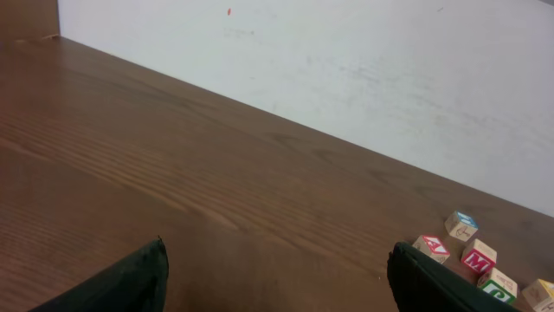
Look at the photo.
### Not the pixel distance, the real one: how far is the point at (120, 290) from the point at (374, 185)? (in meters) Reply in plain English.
The distance from the point at (120, 290) to the point at (374, 185) is 0.477 m.

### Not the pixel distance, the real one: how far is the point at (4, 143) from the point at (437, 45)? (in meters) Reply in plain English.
The distance from the point at (4, 143) to the point at (437, 45) is 0.652 m.

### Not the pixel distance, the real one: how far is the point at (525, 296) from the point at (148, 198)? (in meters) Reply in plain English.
The distance from the point at (525, 296) to the point at (148, 198) is 0.500 m.

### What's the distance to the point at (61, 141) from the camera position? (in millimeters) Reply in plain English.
Seen from the camera, the point at (61, 141) lies at a depth of 343 mm.

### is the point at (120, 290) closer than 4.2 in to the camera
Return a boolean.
True

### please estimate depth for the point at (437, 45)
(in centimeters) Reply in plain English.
The point at (437, 45) is at a depth of 50.4 cm.

